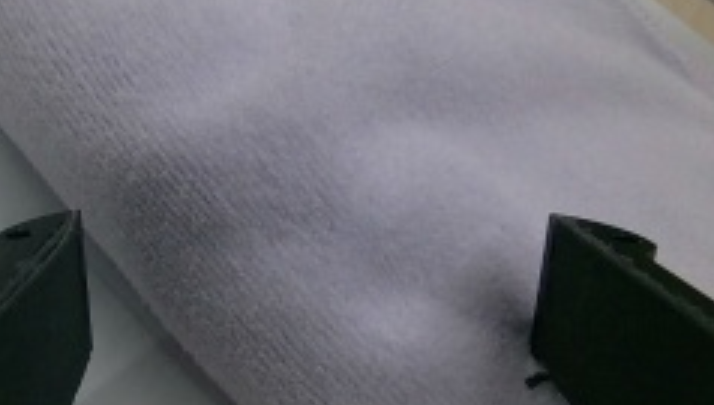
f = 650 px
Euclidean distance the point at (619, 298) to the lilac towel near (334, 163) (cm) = 4
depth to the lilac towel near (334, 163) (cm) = 9
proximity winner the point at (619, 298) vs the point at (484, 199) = point at (619, 298)
